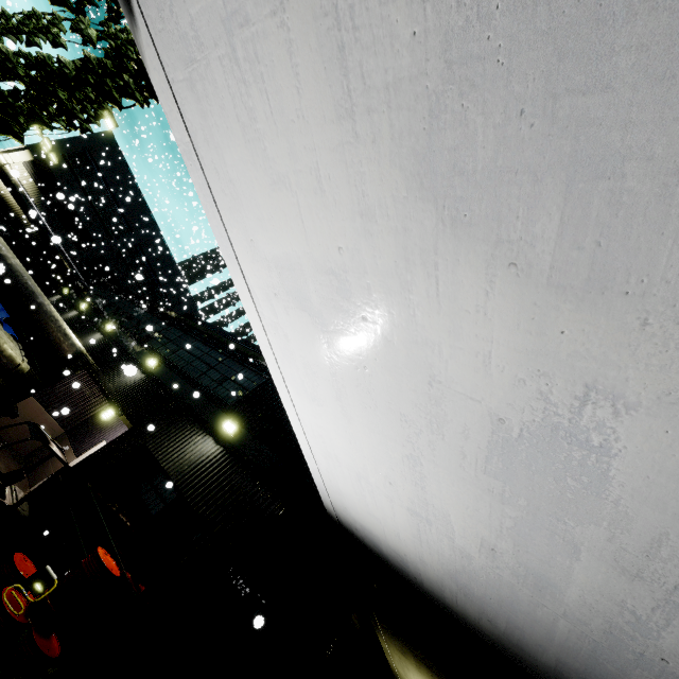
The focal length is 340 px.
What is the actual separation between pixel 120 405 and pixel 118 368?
2863 mm

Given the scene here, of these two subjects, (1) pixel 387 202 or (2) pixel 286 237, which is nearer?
(1) pixel 387 202

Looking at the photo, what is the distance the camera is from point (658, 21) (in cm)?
88

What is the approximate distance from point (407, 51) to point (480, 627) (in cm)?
523

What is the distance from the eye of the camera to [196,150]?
270cm

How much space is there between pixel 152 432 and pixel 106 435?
527cm

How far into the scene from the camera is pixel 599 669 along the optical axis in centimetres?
264

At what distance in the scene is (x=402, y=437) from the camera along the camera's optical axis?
284 cm

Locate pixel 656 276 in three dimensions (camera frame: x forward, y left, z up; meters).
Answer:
(1.16, -1.08, 0.22)

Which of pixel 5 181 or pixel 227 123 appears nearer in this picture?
pixel 227 123

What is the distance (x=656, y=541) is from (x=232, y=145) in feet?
11.1

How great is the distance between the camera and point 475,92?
1.24m

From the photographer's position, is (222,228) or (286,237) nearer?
(286,237)

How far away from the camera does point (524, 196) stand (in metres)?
1.30

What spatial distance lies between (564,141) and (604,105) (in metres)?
0.13

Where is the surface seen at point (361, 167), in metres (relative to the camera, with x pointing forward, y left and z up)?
(1.74, -0.11, 0.88)

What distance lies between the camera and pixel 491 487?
2373mm

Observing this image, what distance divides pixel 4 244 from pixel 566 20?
1784 centimetres

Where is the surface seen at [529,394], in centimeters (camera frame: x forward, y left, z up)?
(175, -98, -28)

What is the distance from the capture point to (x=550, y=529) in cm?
219

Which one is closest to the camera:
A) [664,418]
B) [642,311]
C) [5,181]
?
[642,311]

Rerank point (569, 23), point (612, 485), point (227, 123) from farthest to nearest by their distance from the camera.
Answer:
1. point (227, 123)
2. point (612, 485)
3. point (569, 23)

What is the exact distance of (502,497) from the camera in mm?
2350
